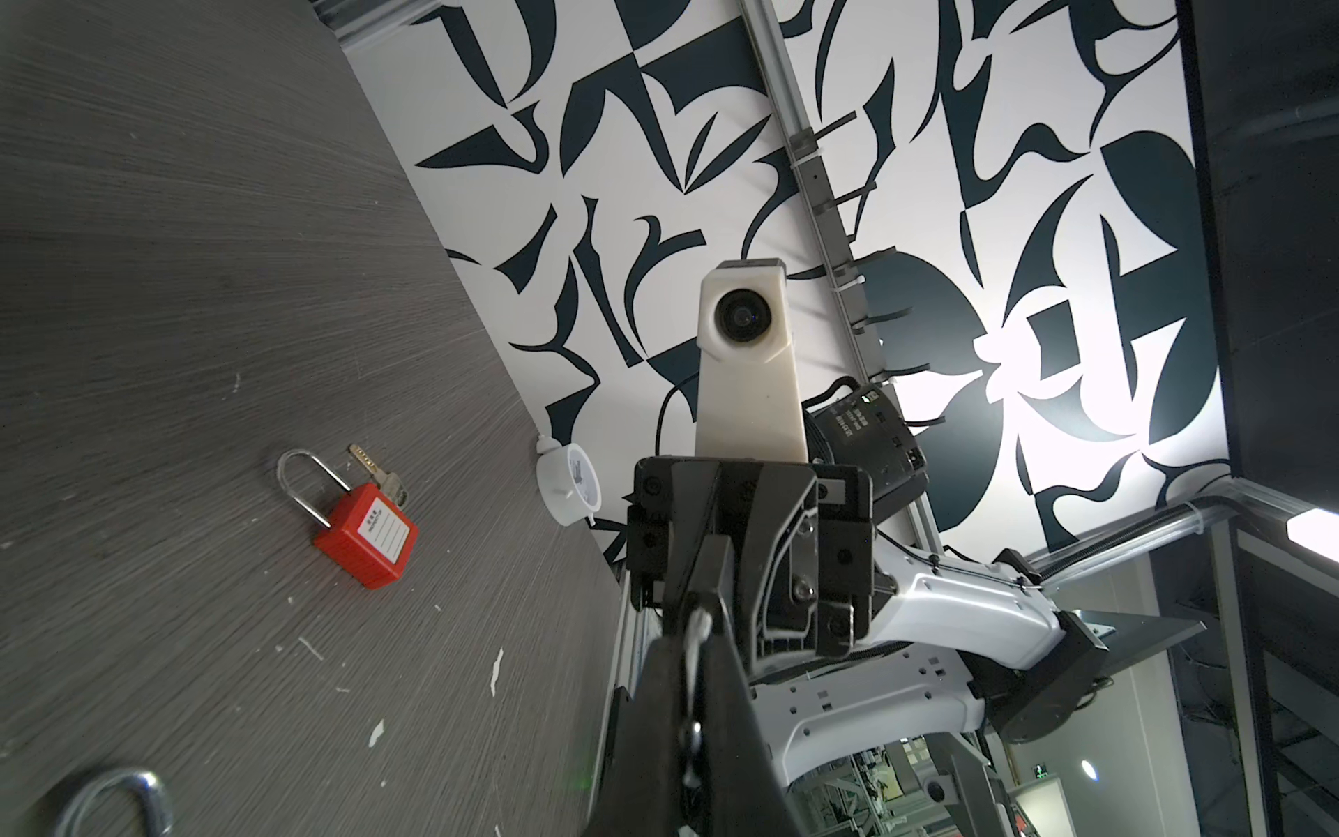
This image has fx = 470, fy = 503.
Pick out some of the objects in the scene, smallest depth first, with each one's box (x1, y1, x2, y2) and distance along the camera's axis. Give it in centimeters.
red padlock: [277, 449, 418, 589]; 26.8 cm
brass key: [349, 444, 407, 509]; 32.5 cm
white tape roll: [536, 437, 601, 526]; 54.3 cm

